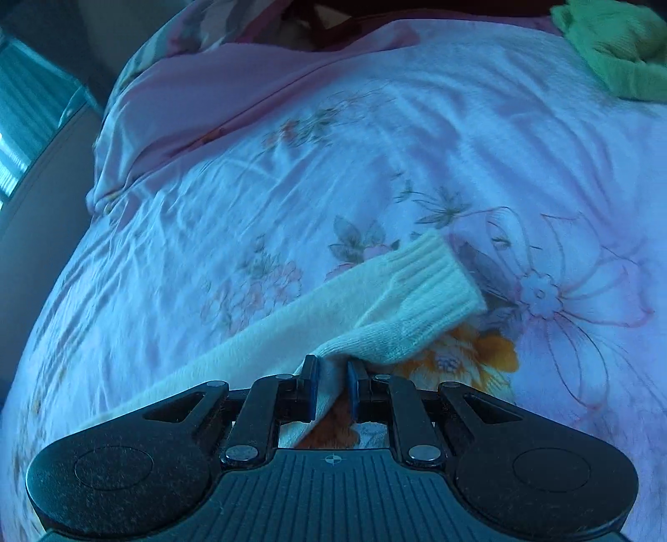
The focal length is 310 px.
[INFO] closer to camera (point x=372, y=414 vs point x=346, y=40): point x=372, y=414
[INFO] camera range gap point x=181, y=73 over point x=185, y=267: 106 mm
[INFO] point x=346, y=40 to point x=372, y=414 straight line: 682 mm
[INFO] point x=496, y=394 distance to camera: 134 mm
